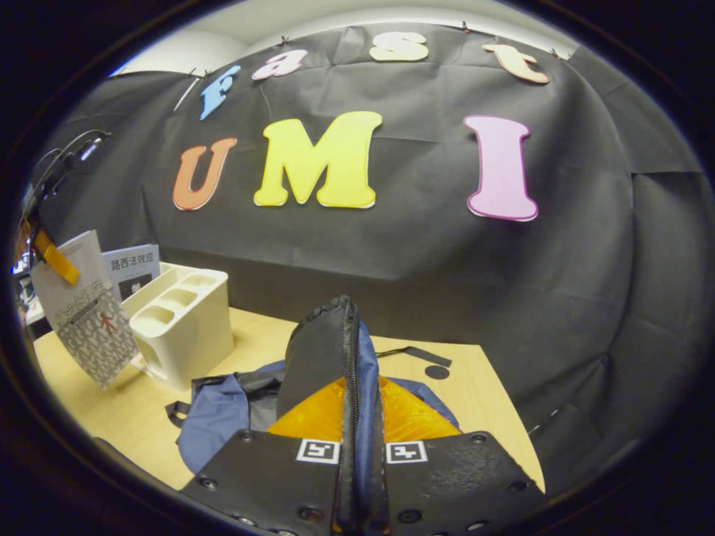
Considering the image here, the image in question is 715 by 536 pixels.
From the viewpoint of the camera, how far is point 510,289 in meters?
0.495

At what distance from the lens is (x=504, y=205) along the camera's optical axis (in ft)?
1.494

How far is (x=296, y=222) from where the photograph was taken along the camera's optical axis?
2.018 feet

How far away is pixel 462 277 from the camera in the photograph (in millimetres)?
522

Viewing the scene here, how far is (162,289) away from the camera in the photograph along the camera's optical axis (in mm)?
401

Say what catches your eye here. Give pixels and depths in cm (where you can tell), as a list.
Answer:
- bookshelf (186, 336): 31.3 cm
- held book (86, 316)
- schoolbag (217, 414): 25.2 cm

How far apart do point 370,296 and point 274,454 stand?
0.540 m

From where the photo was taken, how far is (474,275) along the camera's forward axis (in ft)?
1.686

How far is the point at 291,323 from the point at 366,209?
404mm

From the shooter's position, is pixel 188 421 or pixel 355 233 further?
pixel 355 233

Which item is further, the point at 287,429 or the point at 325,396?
the point at 325,396

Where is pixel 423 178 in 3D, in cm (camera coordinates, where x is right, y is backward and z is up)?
(14.7, -51.1, 23.4)

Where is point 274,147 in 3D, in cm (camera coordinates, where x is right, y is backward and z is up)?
(-24.3, -61.7, 41.0)

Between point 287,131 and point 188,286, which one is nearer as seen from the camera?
point 188,286

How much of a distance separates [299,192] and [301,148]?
0.496ft

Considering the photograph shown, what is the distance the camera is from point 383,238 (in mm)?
555

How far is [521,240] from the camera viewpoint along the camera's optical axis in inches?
18.24

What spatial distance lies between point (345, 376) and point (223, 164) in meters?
0.847
